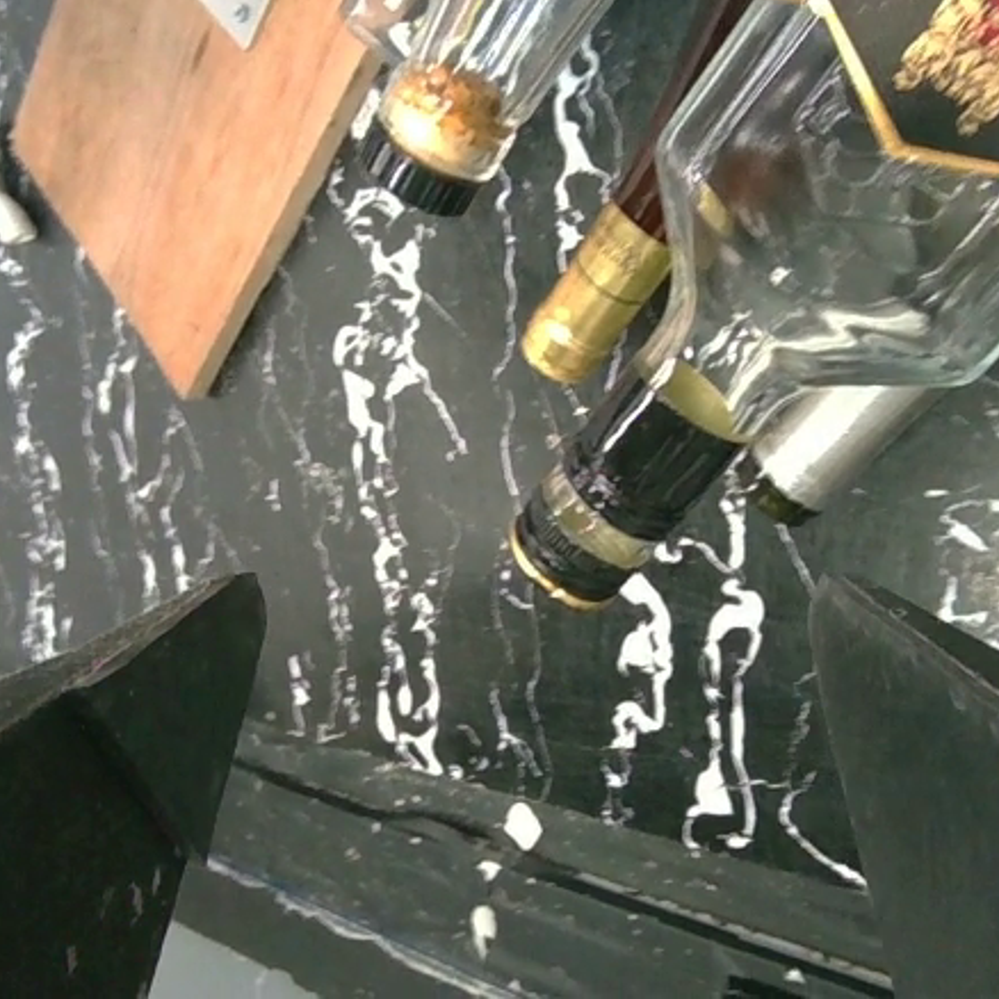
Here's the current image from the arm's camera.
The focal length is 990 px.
One statement says the wooden board at pixel <179, 131> is right of the image centre; another says it is left. Which should be accepted, the second or the first?
1) the first 2) the second
=> 2
If this photo were cropped to just its left half, would most of the wine bottle at pixel <890, 201> survive the crop?
1) no 2) yes
=> 1
